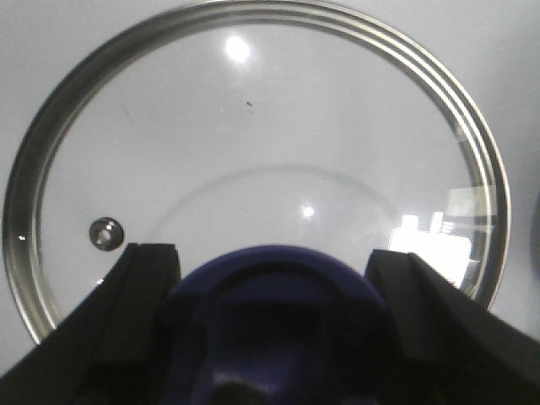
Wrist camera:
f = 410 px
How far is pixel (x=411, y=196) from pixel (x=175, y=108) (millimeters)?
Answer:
Around 140 millimetres.
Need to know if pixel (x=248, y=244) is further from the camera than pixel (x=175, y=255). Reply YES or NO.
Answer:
YES
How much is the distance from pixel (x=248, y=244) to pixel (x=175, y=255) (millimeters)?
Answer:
The distance is about 129 millimetres.
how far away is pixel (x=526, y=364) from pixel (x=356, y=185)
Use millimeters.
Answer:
I'd say 167 millimetres.
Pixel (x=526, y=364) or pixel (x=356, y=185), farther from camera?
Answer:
Pixel (x=356, y=185), it's more distant.
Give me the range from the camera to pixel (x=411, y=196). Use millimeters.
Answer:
It's roughly 231 millimetres from the lens.
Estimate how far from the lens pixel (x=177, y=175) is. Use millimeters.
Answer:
233 millimetres, roughly.
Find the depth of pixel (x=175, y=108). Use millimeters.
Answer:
About 228 millimetres from the camera.
